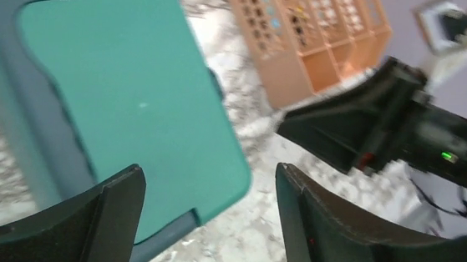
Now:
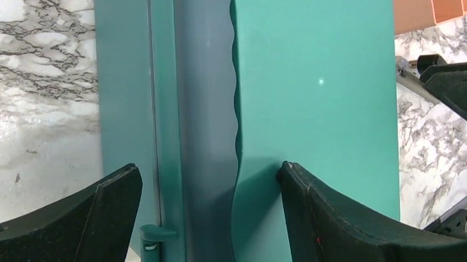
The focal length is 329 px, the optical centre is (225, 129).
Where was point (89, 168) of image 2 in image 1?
hidden
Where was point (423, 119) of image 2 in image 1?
hidden
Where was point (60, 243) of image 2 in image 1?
on the gripper
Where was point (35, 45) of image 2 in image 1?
out of view
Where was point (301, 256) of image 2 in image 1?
on the gripper
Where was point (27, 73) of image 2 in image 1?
out of view
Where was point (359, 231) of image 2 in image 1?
on the gripper
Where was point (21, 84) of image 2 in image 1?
out of view
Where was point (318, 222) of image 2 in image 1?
on the gripper
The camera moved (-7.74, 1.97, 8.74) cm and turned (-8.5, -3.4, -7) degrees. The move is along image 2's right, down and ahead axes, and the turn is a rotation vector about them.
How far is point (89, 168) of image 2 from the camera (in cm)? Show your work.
In image 1: hidden, so can't triangulate
Depth ≈ 24.8 cm
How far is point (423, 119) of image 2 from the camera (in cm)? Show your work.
In image 1: hidden, so can't triangulate
Depth ≈ 53.3 cm
